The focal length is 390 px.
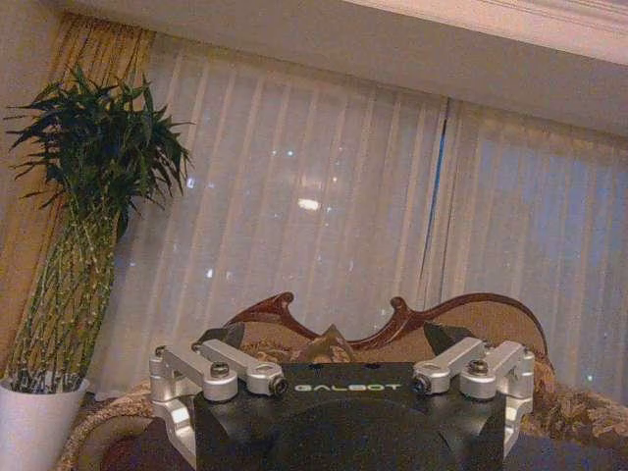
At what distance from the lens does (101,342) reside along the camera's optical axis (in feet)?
7.823

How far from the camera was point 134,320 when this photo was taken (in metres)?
2.454

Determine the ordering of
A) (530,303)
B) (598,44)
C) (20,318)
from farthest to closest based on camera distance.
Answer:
1. (530,303)
2. (20,318)
3. (598,44)

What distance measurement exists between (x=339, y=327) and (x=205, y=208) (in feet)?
3.862

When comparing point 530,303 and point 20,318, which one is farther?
point 530,303

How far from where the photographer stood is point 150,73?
100.90 inches

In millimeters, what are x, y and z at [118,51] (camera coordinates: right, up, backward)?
(-1258, 1207, -2450)

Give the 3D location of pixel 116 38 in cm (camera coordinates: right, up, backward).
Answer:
(-127.4, 129.2, -245.7)

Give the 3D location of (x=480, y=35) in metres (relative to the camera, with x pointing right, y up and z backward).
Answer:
(0.789, 0.980, -1.837)

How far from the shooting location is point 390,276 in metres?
2.609

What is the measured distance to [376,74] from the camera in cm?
245.3

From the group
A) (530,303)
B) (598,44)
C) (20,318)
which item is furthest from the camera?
(530,303)

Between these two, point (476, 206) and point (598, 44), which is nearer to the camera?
point (598, 44)

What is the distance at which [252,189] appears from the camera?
2.583 metres

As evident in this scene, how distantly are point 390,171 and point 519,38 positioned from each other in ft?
3.507

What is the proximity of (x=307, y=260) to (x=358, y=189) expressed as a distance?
1.936ft

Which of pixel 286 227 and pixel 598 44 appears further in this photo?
pixel 286 227

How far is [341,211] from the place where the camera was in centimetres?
261.1

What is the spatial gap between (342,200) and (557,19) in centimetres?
147.6

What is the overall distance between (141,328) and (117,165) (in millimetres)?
1190

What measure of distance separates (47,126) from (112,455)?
141.8 centimetres

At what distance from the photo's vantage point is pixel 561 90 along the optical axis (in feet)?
7.192

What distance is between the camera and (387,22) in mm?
1877
